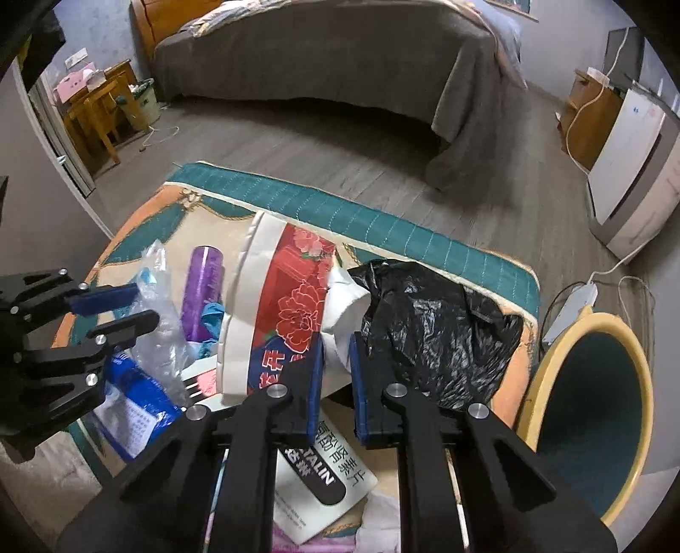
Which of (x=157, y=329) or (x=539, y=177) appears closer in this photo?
(x=157, y=329)

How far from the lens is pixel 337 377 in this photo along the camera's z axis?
119 mm

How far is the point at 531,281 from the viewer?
21.4 centimetres

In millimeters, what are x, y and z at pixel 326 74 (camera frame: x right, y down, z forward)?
(-29, -601, 601)

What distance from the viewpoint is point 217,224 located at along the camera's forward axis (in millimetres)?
265

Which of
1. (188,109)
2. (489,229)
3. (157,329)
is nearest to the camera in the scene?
(157,329)

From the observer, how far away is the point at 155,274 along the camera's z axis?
0.481 ft

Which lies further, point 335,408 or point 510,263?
point 510,263

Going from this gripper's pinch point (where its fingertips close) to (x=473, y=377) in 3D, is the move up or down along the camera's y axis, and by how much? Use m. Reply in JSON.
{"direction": "down", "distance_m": 0.024}

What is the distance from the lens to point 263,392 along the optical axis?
0.075 m

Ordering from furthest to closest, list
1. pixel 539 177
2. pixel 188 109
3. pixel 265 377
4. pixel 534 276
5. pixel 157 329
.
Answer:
pixel 188 109 > pixel 539 177 > pixel 534 276 > pixel 157 329 > pixel 265 377

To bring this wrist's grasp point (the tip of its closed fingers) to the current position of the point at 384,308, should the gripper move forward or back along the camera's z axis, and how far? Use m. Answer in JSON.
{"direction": "forward", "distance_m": 0.030}

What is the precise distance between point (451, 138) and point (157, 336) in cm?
64.4

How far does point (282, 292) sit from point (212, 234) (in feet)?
0.593

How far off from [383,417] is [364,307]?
2.32 inches

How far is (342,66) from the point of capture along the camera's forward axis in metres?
0.550

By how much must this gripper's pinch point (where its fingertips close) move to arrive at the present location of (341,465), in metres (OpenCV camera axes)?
(0.002, 0.077, 0.001)

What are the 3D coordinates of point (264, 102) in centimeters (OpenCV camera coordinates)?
(-32.2, -78.6, 94.9)

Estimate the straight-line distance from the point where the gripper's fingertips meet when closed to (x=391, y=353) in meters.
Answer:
0.035

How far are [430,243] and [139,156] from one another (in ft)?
4.257

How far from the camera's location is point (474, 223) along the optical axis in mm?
562

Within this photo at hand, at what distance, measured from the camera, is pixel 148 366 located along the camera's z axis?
140 millimetres

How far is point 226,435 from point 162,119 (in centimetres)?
170.4

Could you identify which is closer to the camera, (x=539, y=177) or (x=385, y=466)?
(x=385, y=466)

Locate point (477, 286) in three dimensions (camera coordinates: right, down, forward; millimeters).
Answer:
(123, 7, 206)

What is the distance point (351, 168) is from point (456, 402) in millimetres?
653

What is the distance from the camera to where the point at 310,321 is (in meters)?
0.127
